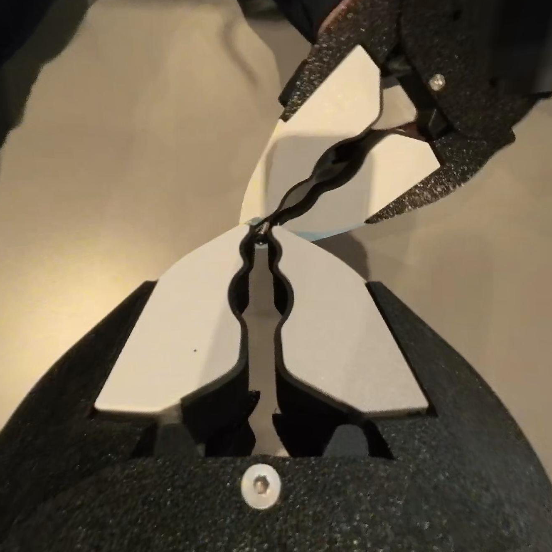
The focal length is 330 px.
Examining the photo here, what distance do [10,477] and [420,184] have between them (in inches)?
6.46

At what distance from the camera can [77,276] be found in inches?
7.88

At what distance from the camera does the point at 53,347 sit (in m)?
0.199

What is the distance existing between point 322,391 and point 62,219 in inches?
7.80

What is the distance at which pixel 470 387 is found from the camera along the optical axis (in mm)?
70

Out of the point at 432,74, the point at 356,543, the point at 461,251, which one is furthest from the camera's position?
the point at 461,251

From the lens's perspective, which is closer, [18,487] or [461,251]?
[18,487]

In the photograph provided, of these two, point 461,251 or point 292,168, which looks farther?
point 461,251

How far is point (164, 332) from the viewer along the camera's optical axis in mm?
78

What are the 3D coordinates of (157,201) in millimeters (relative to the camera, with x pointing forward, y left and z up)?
(208, 76, 48)

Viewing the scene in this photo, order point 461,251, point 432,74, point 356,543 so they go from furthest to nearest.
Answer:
point 461,251 > point 432,74 > point 356,543

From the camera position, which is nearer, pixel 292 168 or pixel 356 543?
pixel 356 543

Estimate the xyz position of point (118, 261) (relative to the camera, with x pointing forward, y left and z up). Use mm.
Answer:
(205, 99, 10)

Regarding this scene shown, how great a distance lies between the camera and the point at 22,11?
17.1 centimetres

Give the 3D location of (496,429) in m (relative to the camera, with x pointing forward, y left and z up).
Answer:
(0.063, -0.039, -0.027)

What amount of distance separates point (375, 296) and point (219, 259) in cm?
4.6

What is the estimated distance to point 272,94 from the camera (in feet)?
0.723

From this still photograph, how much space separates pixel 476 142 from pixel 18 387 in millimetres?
274

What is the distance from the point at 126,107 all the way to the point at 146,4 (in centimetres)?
6.8

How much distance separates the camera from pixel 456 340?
26.0 centimetres

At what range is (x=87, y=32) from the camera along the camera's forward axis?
193mm

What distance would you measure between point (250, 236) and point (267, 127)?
0.446ft

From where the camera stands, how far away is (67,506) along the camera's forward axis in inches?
1.85
